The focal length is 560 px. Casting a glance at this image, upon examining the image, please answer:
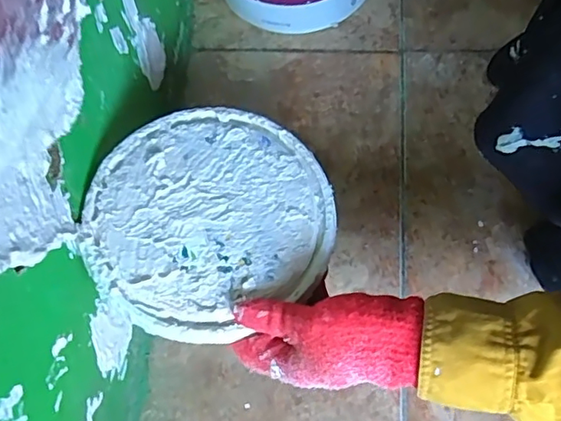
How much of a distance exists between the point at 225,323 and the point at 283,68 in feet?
1.028

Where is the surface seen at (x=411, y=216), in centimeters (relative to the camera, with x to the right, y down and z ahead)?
(12.3, 0.6, 51.4)

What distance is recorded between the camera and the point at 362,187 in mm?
530

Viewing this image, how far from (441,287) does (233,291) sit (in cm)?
20.3

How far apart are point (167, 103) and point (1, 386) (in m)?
0.327

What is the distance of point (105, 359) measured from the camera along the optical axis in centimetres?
44.0

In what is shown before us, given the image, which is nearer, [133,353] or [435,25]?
[133,353]

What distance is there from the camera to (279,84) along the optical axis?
58.5cm

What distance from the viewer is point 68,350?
0.392m

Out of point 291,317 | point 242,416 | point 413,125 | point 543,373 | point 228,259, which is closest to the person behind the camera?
point 543,373

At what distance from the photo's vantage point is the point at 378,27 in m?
0.598

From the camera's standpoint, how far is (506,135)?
32.9cm

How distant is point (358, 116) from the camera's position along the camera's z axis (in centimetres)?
56.0

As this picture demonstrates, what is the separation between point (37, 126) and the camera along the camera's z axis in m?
0.308

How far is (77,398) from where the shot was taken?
0.402 m

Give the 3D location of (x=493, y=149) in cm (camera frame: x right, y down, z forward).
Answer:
(13.5, -3.9, 34.4)

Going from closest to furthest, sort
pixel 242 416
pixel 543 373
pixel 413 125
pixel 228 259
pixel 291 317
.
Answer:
1. pixel 543 373
2. pixel 291 317
3. pixel 228 259
4. pixel 242 416
5. pixel 413 125

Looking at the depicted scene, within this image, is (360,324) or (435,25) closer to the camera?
(360,324)

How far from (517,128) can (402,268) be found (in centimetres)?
20.7

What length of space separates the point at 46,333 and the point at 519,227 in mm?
398

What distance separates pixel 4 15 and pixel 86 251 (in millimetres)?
199

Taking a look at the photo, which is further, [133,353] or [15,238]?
[133,353]

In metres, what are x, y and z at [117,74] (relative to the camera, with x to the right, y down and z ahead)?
(-0.131, -0.110, 0.465)
